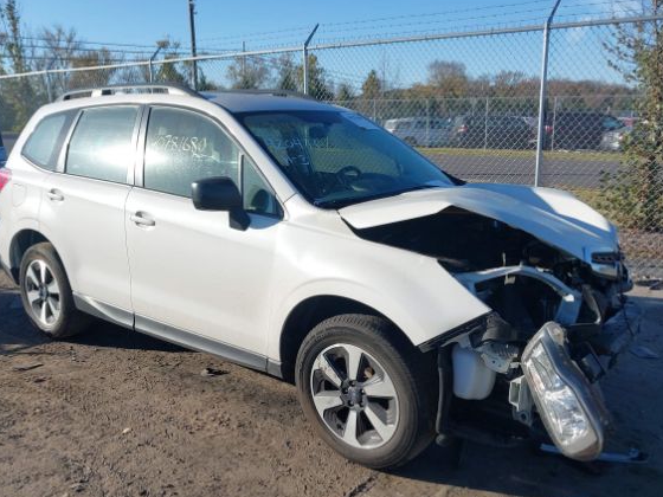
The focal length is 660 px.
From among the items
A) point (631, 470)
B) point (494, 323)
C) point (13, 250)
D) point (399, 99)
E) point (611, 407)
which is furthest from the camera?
point (399, 99)

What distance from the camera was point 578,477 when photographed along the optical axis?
11.3ft

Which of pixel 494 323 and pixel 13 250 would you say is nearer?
pixel 494 323

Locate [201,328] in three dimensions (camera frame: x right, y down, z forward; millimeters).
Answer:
(-807, 497, 4092)

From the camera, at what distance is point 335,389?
11.6 ft

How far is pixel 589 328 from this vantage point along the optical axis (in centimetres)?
310

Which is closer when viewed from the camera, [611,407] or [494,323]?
[494,323]

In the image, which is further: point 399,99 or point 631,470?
point 399,99

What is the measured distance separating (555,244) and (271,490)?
1.84 m

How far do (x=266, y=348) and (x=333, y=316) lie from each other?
1.57ft

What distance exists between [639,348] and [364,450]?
113 inches

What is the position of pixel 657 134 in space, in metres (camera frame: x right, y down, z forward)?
(3.72, -1.30, 7.65)

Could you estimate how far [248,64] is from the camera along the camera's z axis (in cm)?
1031

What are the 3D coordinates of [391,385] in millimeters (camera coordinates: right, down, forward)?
(293, 670, 3240)

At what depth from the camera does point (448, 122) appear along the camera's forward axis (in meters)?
10.3

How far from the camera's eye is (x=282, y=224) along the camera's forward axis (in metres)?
3.67

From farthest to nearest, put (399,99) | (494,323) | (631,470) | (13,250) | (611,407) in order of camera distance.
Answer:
(399,99)
(13,250)
(611,407)
(631,470)
(494,323)

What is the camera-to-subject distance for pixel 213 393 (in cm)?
438

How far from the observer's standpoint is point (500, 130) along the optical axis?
9343 mm

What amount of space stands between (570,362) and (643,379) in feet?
7.18

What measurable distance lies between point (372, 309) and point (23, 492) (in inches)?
77.0

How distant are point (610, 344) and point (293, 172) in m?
1.95

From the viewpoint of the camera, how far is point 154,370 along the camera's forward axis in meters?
4.76
